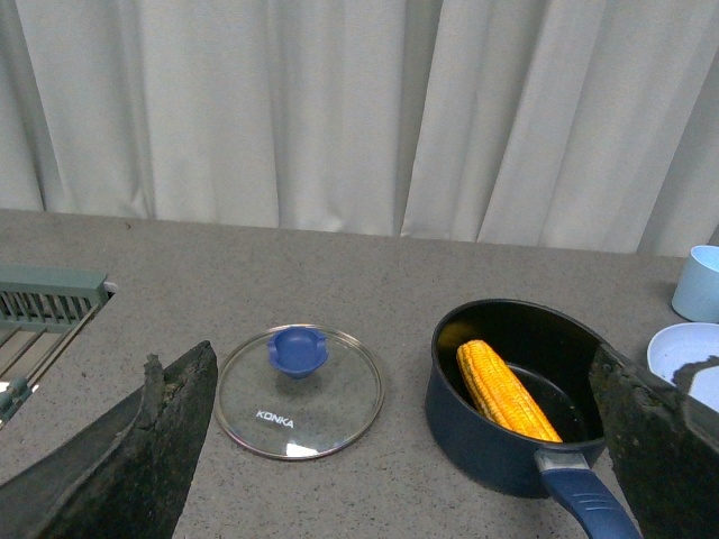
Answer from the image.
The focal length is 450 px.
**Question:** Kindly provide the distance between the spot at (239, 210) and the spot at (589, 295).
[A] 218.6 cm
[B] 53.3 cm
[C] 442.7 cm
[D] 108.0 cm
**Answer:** B

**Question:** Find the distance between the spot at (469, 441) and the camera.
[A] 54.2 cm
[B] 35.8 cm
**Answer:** B

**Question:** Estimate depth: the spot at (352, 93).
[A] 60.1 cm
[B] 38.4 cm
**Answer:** A

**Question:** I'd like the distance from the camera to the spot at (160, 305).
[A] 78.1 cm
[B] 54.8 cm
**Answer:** B

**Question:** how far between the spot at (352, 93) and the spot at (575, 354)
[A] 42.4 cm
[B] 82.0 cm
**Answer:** A

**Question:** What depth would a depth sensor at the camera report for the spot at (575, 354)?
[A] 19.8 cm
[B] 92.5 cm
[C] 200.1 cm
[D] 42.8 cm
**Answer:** D

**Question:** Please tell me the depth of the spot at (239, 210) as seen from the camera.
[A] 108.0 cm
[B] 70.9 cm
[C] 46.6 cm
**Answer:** B

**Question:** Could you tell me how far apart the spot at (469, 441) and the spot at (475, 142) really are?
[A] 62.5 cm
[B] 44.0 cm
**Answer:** B

